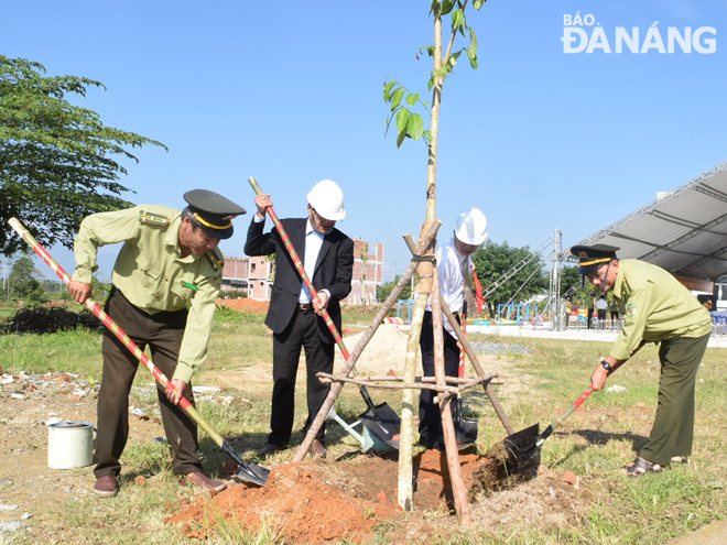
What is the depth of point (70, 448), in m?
4.168
